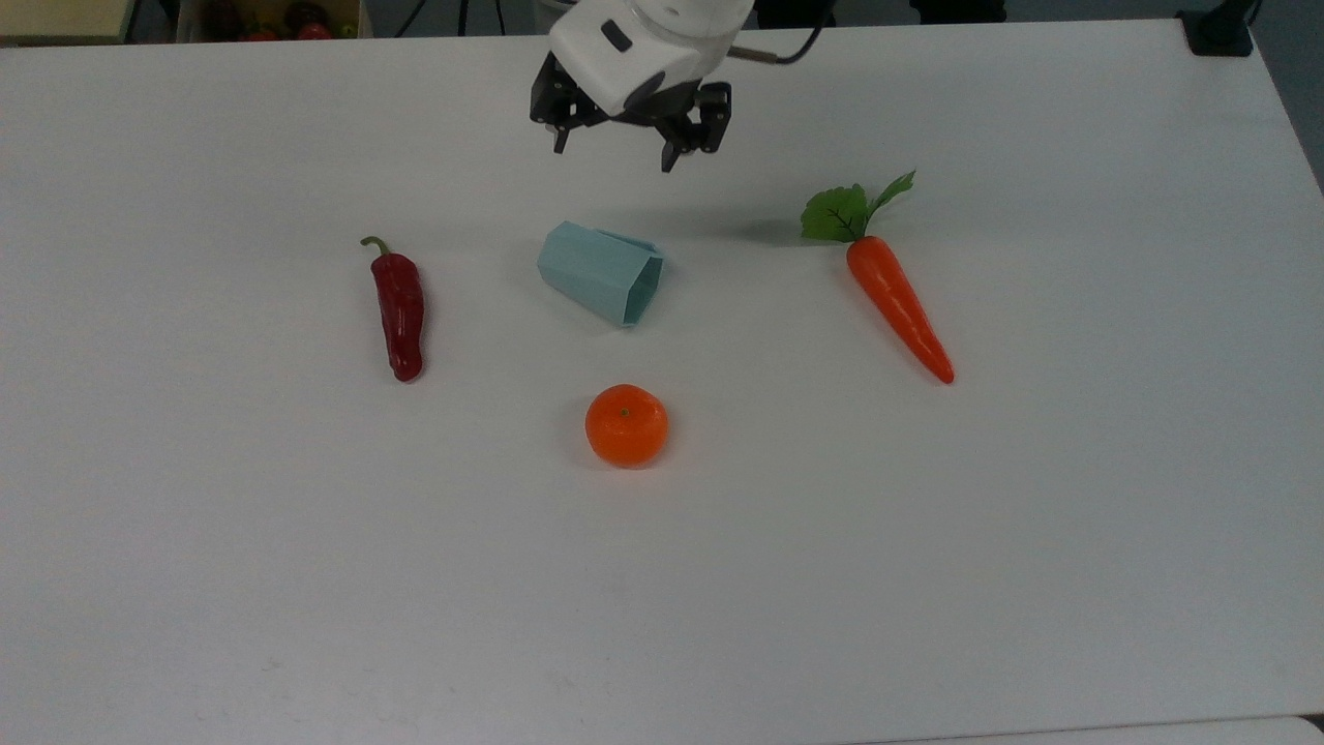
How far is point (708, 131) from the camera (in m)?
0.72
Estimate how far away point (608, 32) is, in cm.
57.3
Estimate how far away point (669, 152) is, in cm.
76.5
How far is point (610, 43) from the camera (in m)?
0.57
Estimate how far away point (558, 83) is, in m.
0.67
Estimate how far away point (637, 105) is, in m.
0.65
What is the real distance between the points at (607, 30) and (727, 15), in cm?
7.5
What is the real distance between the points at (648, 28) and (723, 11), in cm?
4.9
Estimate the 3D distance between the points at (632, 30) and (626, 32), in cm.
0.4
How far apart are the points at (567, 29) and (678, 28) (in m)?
0.07
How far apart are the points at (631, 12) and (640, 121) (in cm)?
14.6
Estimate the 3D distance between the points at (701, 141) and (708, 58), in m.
0.15
